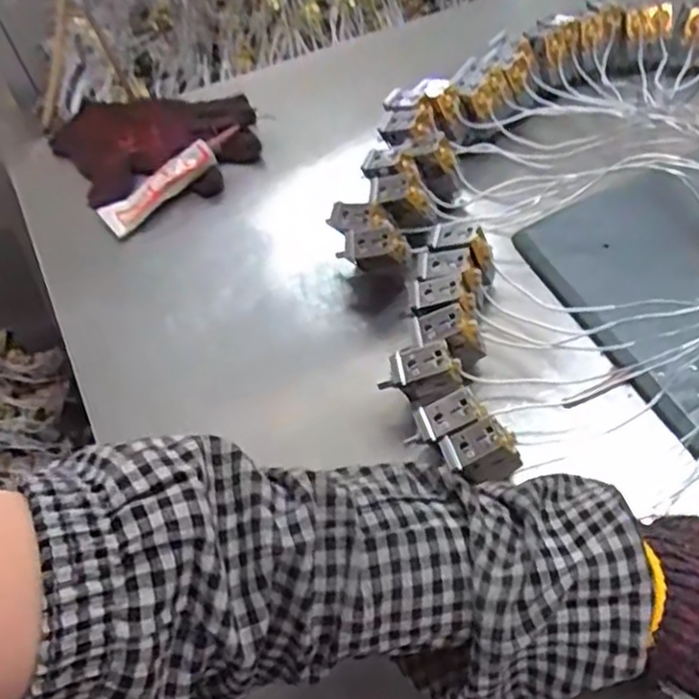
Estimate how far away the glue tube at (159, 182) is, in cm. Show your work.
Opposite edges: (104, 222), (239, 127)
Actual size ≈ 14.6 cm
Size in the image = √((239 − 104)² + (222 − 127)²) = 165 px
Focal length ≈ 700 px
Distance from the camera = focal length × actual size ÷ size in the image = 700 × 14.6 ÷ 165 = 61.9 cm
